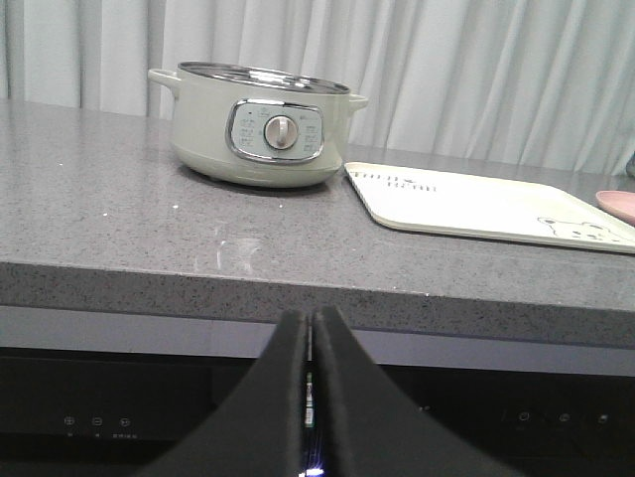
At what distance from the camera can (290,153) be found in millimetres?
598

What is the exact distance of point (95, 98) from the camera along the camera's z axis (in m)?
0.97

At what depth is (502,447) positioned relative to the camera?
0.49 m

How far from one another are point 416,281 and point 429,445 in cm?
40.1

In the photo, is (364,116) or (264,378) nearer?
(264,378)

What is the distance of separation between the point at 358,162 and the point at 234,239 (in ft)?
1.23

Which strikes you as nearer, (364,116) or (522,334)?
(522,334)

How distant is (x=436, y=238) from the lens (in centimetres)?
57.2

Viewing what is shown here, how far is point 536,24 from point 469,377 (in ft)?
2.66

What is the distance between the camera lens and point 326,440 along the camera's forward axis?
0.306 feet

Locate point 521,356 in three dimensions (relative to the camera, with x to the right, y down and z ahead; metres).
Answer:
(0.211, 0.136, 0.485)

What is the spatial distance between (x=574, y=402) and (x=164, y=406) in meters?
0.39

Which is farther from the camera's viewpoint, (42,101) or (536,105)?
(536,105)

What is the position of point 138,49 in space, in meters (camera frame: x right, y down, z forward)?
(-0.318, -0.318, 0.936)

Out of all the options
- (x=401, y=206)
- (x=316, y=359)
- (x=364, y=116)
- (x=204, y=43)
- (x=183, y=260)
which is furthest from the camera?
(x=364, y=116)

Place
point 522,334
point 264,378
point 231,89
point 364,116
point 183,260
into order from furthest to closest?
point 364,116 → point 231,89 → point 522,334 → point 183,260 → point 264,378

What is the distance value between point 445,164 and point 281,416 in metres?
0.97

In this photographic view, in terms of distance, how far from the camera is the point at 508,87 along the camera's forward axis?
1.04m

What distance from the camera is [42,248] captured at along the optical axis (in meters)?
0.41

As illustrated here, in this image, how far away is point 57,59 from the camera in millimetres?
933

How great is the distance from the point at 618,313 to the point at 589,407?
0.10m

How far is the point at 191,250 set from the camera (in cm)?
44.9

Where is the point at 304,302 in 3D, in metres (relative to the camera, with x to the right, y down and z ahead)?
(-0.002, 0.074, 0.428)
